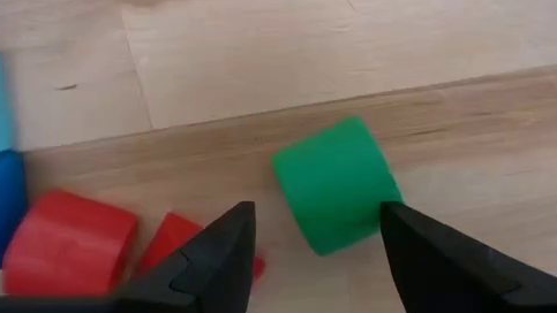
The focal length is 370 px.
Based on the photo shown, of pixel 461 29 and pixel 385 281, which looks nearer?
pixel 461 29

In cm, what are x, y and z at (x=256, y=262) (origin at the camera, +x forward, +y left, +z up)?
(12.6, 0.7, -3.6)

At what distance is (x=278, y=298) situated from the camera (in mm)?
136

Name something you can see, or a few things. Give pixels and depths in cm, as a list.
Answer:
- green cylinder (336, 184): 10.5 cm

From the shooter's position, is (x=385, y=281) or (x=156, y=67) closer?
(x=156, y=67)

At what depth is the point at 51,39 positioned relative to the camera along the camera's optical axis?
0.105m

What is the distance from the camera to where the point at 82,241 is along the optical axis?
0.350 ft

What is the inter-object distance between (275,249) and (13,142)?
3.47 inches

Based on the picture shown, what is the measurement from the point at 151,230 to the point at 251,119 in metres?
0.051

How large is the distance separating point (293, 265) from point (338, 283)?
1.8cm

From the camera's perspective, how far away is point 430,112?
0.375ft

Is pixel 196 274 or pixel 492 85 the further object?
pixel 492 85

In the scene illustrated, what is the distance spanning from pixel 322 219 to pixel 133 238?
63 millimetres

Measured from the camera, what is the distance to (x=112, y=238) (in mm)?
109

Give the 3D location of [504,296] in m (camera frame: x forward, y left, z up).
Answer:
(0.055, -0.034, -0.021)

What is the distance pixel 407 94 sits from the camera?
0.369 ft

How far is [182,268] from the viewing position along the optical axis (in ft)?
0.215

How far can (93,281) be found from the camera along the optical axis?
108mm
